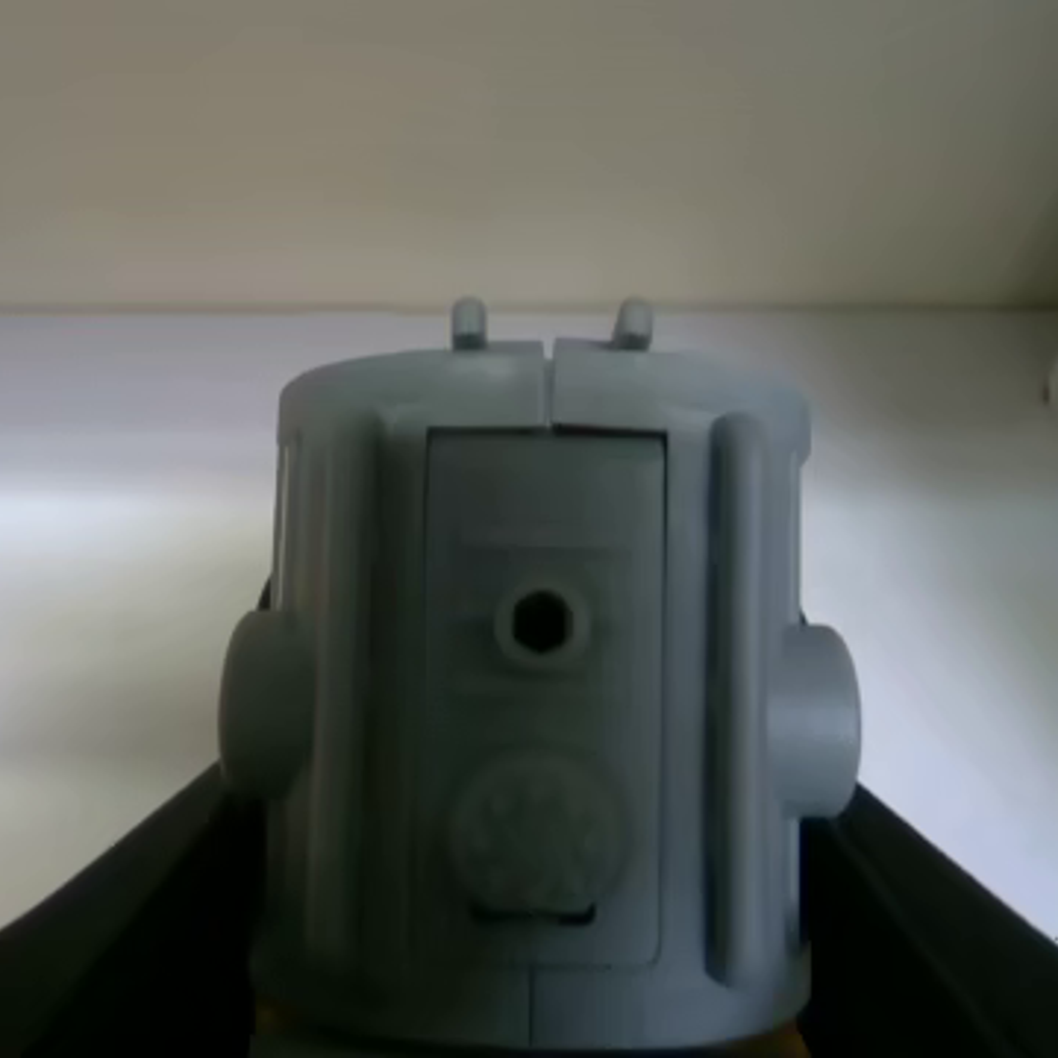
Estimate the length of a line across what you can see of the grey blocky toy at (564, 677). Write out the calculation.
Real size ≈ 5.3 cm
Opposite edges: (224, 677), (853, 677)
Apparent size = 853 − 224 = 629 px
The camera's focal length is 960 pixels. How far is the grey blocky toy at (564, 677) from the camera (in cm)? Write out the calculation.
Distance = focal length × real size / apparent size = 960 × 5.3 / 629 = 8.1 cm
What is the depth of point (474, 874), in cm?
7.3
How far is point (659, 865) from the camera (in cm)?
7.5
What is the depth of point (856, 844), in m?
0.08
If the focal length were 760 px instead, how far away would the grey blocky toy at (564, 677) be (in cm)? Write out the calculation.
Distance = focal length × real size / apparent size = 760 × 5.3 / 629 = 6.4 cm
